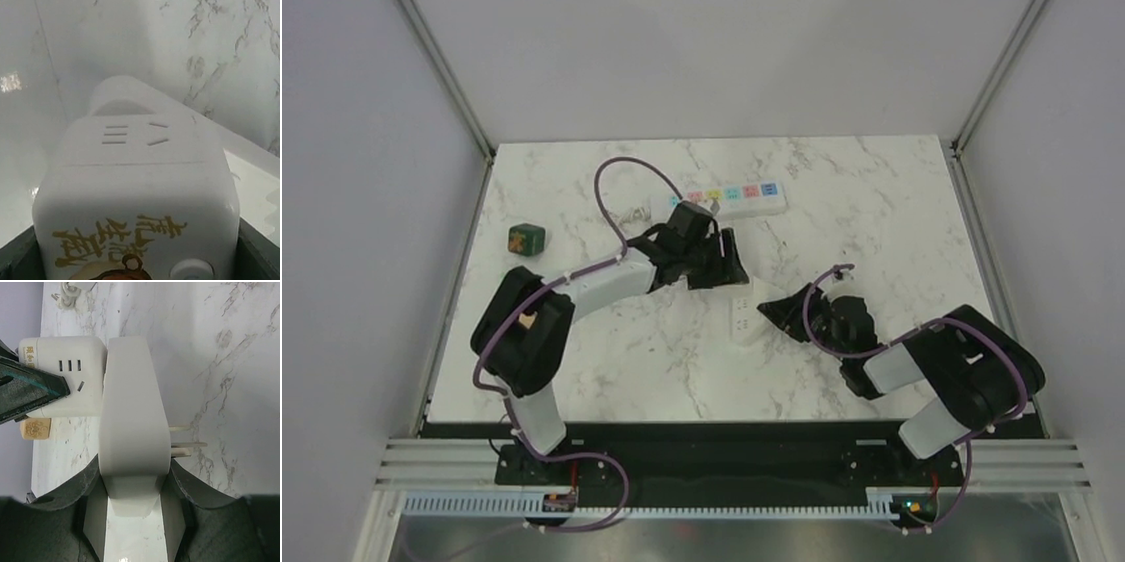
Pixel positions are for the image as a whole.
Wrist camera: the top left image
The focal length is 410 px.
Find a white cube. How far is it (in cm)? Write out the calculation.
Pixel: (136, 235)
Endpoints: (34, 224), (237, 224)
Span in pixels = 237 - 34 = 203 px
Real span ~ 5.4 cm
Depth = focal length * real span / span in pixels = 410 * 5.4 / 203 = 10.9 cm
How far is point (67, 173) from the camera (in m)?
0.111
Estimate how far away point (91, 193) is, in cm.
10.5
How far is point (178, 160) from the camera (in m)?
0.116
